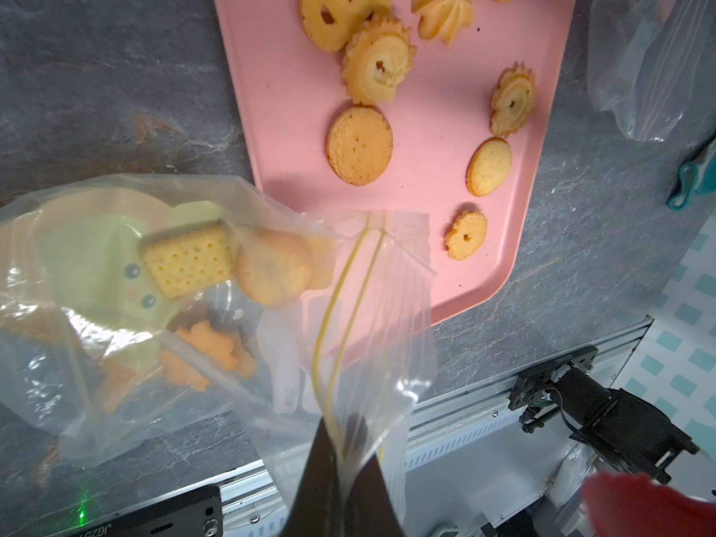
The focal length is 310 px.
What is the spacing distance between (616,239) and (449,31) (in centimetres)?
38.3

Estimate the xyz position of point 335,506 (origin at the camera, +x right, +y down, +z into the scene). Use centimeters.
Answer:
(-0.5, 4.9, 6.9)

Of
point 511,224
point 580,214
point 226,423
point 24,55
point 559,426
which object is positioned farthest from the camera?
point 559,426

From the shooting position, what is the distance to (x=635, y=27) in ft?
0.61

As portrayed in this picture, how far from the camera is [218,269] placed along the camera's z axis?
6.26 inches

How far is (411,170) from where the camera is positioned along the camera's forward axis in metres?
0.21

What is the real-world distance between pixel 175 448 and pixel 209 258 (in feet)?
0.51

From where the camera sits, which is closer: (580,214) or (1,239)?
(1,239)

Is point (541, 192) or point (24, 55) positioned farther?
point (541, 192)

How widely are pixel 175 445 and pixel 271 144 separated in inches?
8.40

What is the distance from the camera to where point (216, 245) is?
0.15 m

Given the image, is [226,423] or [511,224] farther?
[511,224]

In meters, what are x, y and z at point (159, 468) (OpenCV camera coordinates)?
(-0.149, 0.140, 0.223)

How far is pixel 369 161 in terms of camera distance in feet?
0.60

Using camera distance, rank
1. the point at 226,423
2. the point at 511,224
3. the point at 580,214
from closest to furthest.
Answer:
1. the point at 226,423
2. the point at 511,224
3. the point at 580,214

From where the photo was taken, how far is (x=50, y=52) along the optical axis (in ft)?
0.35

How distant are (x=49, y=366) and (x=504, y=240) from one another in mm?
338

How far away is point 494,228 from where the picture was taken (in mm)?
280

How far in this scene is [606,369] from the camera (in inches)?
26.10

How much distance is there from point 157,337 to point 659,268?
2.393ft

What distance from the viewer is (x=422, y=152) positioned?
0.21 metres

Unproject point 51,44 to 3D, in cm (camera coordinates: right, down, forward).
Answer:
(-11.7, -8.0, 10.7)

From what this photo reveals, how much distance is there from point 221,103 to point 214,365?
0.471 feet
